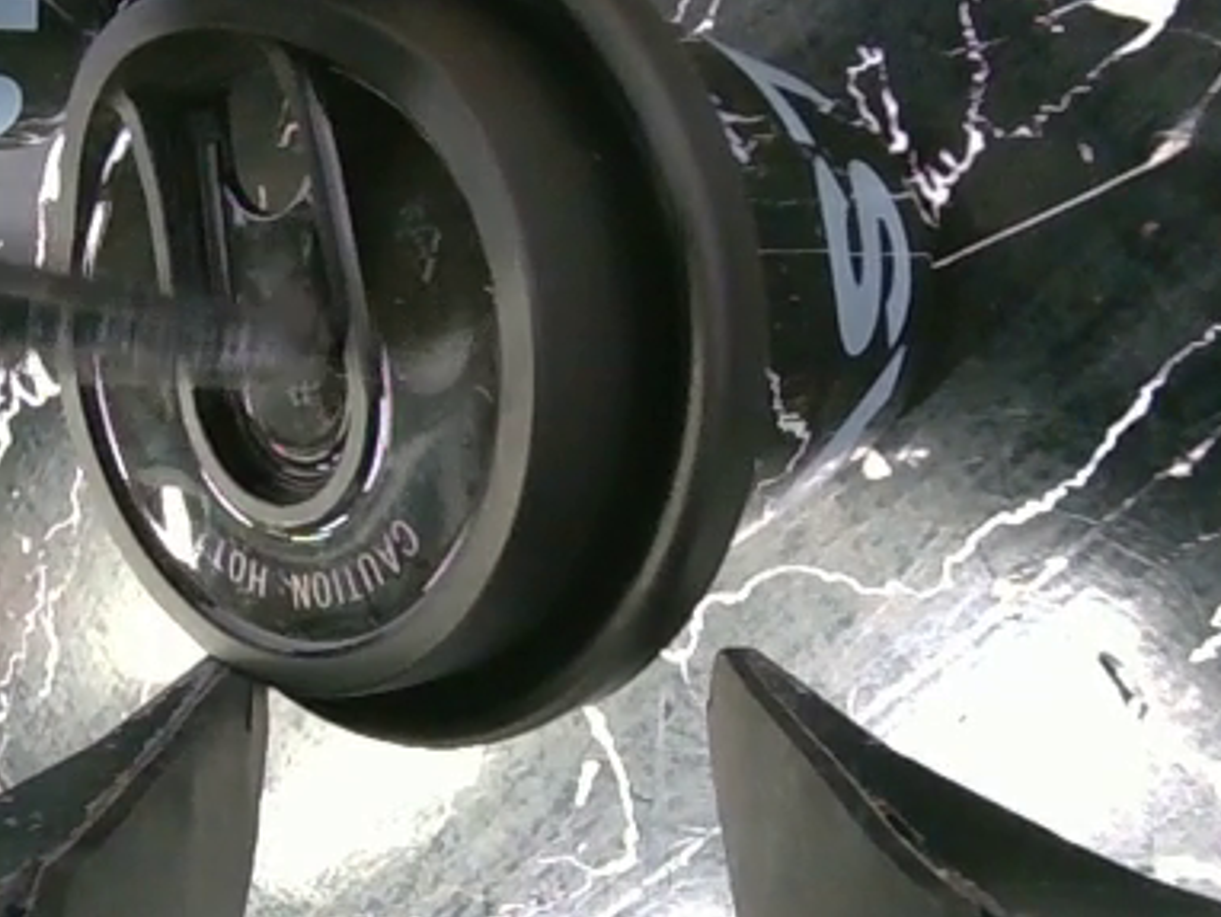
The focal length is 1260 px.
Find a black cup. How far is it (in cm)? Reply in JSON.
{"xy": [612, 279], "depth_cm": 10.9}
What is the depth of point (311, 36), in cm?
11.0
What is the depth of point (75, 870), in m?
0.08
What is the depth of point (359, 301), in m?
0.12
